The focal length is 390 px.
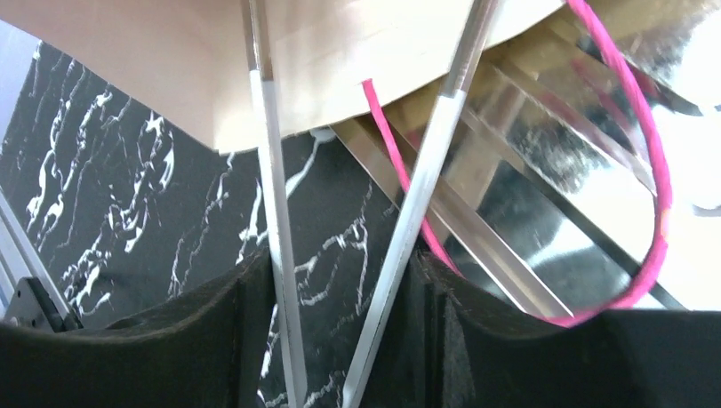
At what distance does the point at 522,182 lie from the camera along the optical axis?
136 mm

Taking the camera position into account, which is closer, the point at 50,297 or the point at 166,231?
the point at 166,231

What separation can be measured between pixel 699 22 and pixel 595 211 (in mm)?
64

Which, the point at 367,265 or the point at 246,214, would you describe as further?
the point at 246,214

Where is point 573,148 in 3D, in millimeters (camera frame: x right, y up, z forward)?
(72, 19, 129)

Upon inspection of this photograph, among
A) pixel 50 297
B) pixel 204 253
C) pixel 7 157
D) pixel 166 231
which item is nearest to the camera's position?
pixel 204 253

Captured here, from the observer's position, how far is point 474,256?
14.1 cm

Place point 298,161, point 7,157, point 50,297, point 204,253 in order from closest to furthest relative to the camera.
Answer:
point 298,161 → point 204,253 → point 50,297 → point 7,157

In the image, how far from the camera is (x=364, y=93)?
6.17 inches

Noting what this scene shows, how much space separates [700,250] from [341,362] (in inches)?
5.17

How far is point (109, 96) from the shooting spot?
29.9 centimetres

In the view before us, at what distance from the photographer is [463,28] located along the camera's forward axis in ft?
0.464

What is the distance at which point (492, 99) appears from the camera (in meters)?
0.145

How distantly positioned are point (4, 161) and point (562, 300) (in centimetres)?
51.1

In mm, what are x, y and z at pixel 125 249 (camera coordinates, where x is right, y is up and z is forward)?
(-159, -31, 259)

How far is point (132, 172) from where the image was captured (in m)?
0.269

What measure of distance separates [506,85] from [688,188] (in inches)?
2.60

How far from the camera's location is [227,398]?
0.089 m

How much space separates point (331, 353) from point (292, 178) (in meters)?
0.085

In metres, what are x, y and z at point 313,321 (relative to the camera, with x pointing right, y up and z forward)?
(-0.021, -0.053, 0.174)

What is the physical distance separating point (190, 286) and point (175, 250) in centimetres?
2.7

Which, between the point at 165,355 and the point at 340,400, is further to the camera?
the point at 340,400

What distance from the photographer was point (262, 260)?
0.414 ft
